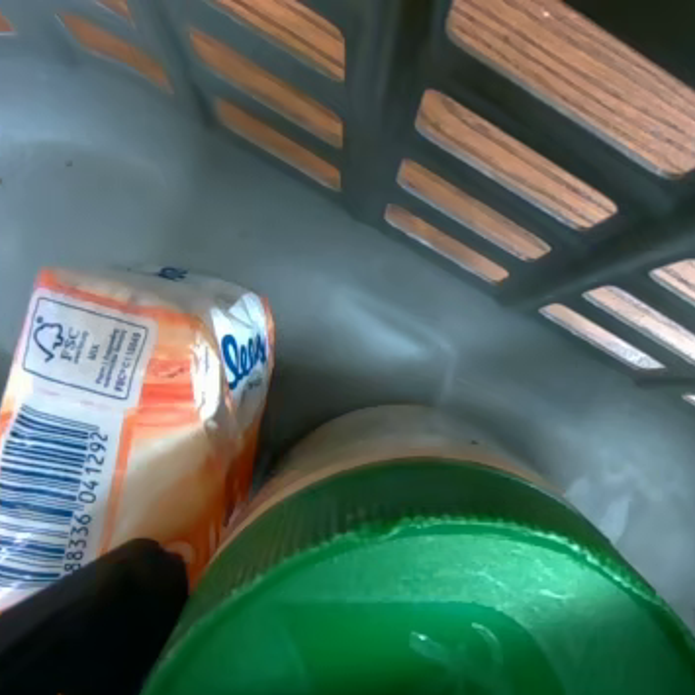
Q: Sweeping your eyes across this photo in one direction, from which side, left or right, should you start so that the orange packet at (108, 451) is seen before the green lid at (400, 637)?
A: left
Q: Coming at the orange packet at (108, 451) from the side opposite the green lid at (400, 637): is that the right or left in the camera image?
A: left
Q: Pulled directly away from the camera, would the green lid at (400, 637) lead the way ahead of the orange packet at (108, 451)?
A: no
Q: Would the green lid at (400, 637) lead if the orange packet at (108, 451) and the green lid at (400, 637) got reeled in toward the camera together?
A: yes
